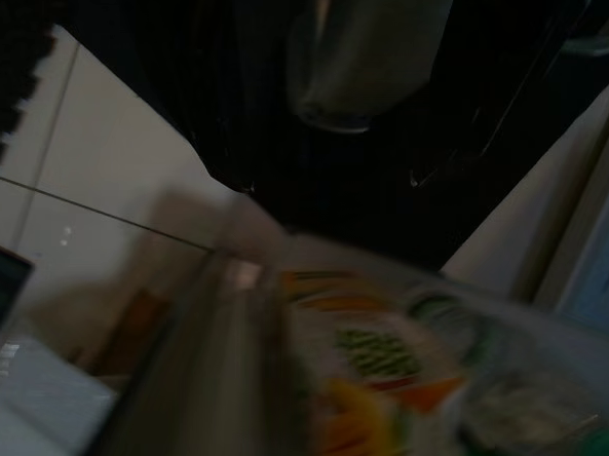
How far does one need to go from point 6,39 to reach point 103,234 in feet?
0.913

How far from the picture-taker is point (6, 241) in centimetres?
58.1

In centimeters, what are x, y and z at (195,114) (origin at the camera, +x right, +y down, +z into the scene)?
(-2.2, -2.3, 8.2)

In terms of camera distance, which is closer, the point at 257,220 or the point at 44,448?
the point at 44,448

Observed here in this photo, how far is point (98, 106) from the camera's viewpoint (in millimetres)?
586

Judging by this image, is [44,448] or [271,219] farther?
[271,219]

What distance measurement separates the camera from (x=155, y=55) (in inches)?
2.78

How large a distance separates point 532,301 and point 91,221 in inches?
28.19

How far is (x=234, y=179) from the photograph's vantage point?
0.108 m

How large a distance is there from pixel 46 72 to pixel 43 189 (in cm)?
16.5

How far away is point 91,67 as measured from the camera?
1.898 ft

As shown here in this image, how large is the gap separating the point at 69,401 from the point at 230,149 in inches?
10.63

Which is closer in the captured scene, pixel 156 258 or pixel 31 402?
pixel 31 402

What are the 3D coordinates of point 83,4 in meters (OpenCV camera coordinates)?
(-0.308, -0.312, 0.565)

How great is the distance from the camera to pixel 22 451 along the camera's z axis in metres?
0.269

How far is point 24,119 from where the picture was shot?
1.872 ft

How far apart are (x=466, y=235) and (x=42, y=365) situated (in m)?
0.612

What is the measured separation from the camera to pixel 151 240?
2.015 feet

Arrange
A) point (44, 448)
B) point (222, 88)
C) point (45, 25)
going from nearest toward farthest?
point (222, 88) < point (44, 448) < point (45, 25)

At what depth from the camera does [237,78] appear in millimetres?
79

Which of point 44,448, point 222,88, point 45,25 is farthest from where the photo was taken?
point 45,25

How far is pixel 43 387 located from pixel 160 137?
0.413 metres

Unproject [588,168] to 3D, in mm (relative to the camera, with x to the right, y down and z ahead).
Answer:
(472, -98, 679)
